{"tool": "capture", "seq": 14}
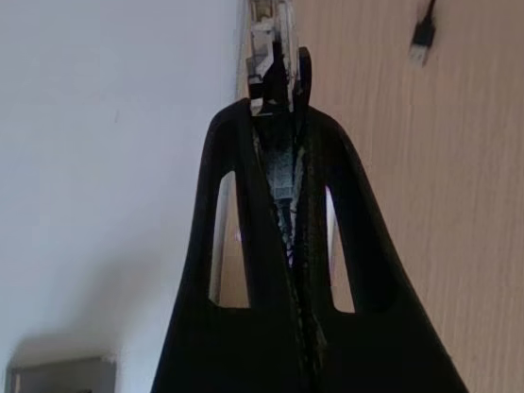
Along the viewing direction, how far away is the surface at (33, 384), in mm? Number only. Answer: 439
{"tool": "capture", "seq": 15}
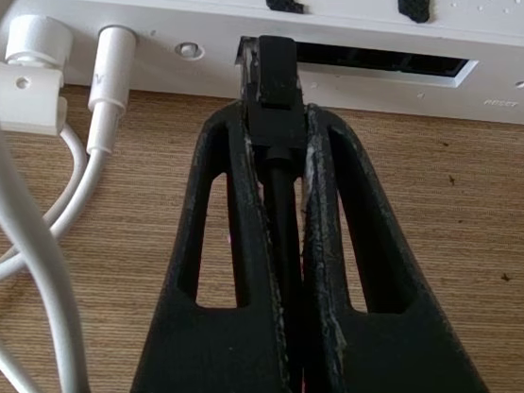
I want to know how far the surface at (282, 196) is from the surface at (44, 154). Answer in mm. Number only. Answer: 64
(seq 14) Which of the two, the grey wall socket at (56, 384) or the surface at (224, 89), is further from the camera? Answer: surface at (224, 89)
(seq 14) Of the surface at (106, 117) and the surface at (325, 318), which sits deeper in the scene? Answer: surface at (106, 117)
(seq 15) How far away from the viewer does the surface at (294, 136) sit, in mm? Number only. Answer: 111
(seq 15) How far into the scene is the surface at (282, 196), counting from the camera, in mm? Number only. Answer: 108
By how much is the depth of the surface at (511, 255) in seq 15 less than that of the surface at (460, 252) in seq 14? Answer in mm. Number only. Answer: 242
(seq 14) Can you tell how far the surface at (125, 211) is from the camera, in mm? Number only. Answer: 488
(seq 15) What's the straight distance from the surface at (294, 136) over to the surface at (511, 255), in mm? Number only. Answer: 70
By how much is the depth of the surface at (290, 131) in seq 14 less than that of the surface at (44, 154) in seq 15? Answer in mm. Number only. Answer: 32
